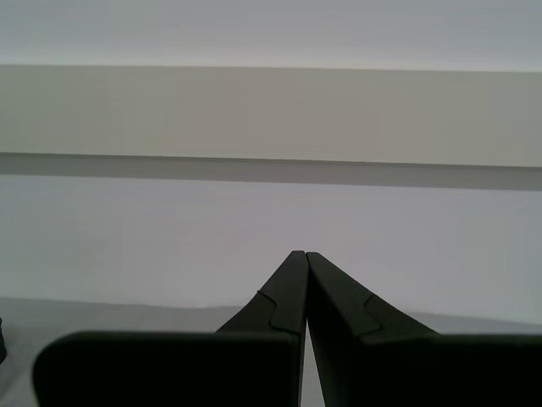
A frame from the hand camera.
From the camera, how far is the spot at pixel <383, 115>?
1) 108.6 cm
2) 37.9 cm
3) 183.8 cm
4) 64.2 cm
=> 2
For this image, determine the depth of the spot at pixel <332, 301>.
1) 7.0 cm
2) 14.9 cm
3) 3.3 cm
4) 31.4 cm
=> 1
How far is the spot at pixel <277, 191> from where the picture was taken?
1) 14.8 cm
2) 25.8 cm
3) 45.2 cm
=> 3
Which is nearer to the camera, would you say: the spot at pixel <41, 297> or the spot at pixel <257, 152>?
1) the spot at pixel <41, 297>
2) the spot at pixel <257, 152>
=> 2
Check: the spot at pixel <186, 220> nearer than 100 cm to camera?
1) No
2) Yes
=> 2
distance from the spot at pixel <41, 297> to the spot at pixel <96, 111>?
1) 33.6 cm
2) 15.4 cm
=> 1
